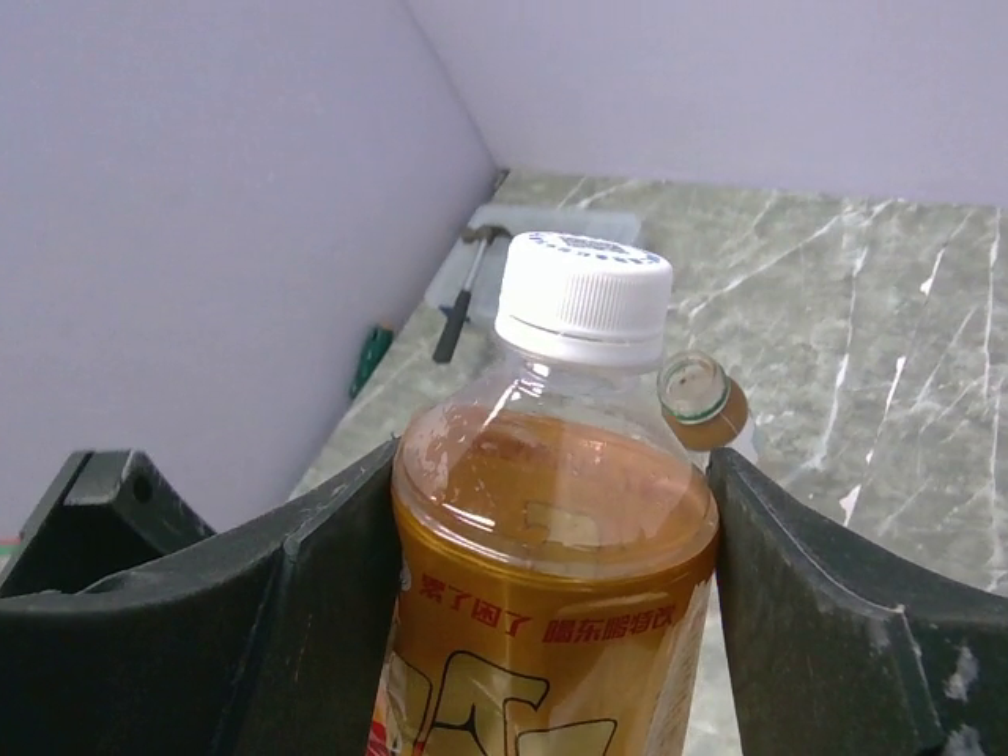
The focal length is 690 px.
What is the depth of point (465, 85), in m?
0.773
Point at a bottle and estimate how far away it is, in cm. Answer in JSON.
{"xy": [553, 500], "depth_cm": 11.2}
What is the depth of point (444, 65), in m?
0.765
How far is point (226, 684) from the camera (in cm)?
7.2
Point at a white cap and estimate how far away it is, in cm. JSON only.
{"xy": [586, 287], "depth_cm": 11.2}
